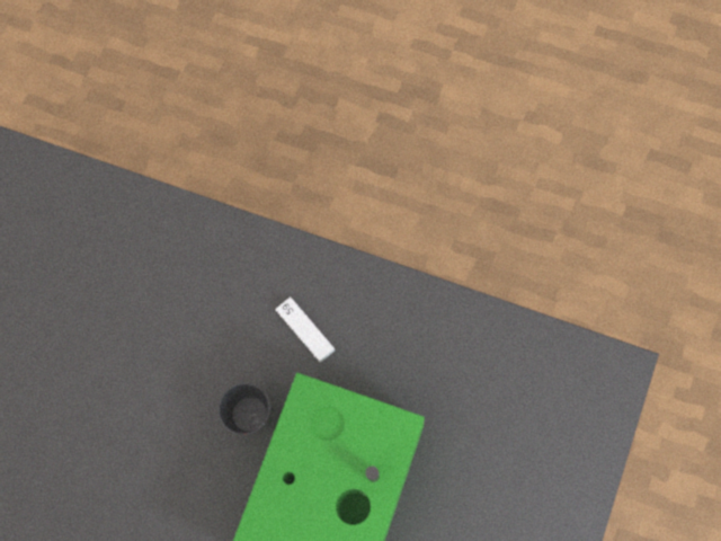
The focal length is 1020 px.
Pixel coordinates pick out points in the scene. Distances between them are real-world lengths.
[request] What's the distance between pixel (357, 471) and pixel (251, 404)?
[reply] 6.0 inches.
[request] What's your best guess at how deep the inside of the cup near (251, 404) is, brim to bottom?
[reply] 1.5 inches.
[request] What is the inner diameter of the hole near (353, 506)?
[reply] 1.3 inches.
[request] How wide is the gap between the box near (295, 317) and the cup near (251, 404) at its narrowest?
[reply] 2.8 inches.
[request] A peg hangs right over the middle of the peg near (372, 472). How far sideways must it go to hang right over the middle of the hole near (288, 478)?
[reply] 3.2 inches.
